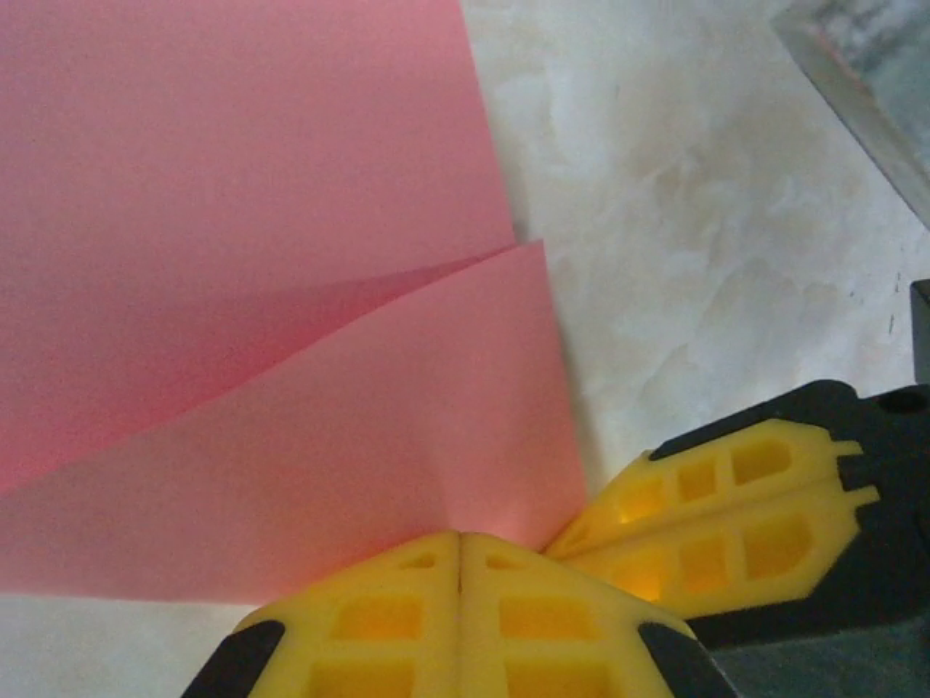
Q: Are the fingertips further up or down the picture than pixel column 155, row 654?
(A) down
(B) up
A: (B) up
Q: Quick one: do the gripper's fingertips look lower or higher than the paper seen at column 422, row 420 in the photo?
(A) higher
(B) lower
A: (B) lower
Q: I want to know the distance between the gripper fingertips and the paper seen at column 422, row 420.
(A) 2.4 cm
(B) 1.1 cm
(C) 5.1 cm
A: (A) 2.4 cm
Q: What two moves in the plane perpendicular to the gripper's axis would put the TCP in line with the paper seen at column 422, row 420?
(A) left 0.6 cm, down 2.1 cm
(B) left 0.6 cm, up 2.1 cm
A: (B) left 0.6 cm, up 2.1 cm
